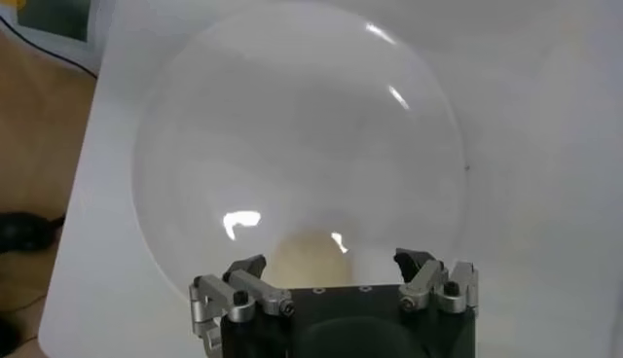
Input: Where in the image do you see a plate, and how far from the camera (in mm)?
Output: [293, 117], 318 mm
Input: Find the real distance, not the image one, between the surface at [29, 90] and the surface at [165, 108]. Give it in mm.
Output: 1025
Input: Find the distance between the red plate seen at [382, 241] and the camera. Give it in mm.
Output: red plate not visible
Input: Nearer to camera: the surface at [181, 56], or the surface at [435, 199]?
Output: surface at [181, 56]
